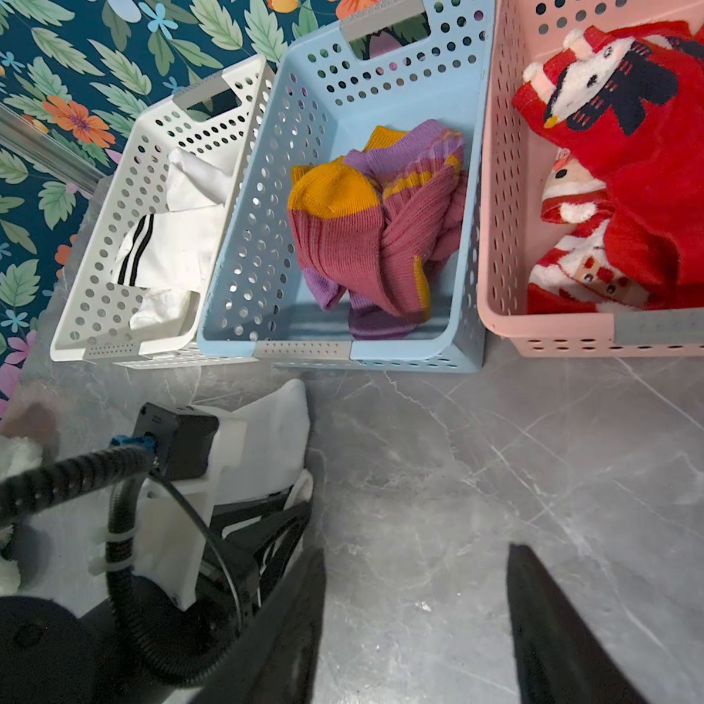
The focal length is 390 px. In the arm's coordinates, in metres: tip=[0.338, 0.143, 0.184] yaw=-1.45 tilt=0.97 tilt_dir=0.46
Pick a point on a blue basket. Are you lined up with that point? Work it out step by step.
Blue basket: pixel (337, 94)
Spot straight below the gripper: (529, 549)
Gap right in the picture ≈ -0.137 m
Gap up in the picture ≈ 0.395 m
Picture right, in the arm's axes = (cos(yaw), sin(yaw)) = (cos(-1.45), sin(-1.45)) = (0.121, -0.993)
Picture up, in the arm's axes = (-sin(yaw), cos(yaw)) = (0.993, 0.121)
Move = gap right × picture right + gap up × picture up = -0.137 × (0.121, -0.993) + 0.395 × (0.993, 0.121) = (0.376, 0.184) m
New position = tip + move = (0.338, 0.143) + (0.376, 0.184) = (0.714, 0.327) m
Distance to move = √(0.376² + 0.184²) = 0.419 m
Lined up (within 0.02 m)? 0.419 ≥ 0.02, so no
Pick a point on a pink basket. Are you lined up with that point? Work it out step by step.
Pink basket: pixel (556, 335)
Spot straight below the gripper: (529, 549)
Gap right in the picture ≈ 0.037 m
Gap up in the picture ≈ 0.090 m
Picture right, in the arm's axes = (cos(yaw), sin(yaw)) = (cos(-1.45), sin(-1.45)) = (0.121, -0.993)
Picture up, in the arm's axes = (-sin(yaw), cos(yaw)) = (0.993, 0.121)
Move = gap right × picture right + gap up × picture up = 0.037 × (0.121, -0.993) + 0.090 × (0.993, 0.121) = (0.094, -0.026) m
New position = tip + move = (0.338, 0.143) + (0.094, -0.026) = (0.432, 0.117) m
Distance to move = √(0.094² + (-0.026)²) = 0.098 m
Lined up (within 0.02 m)? 0.098 ≥ 0.02, so no
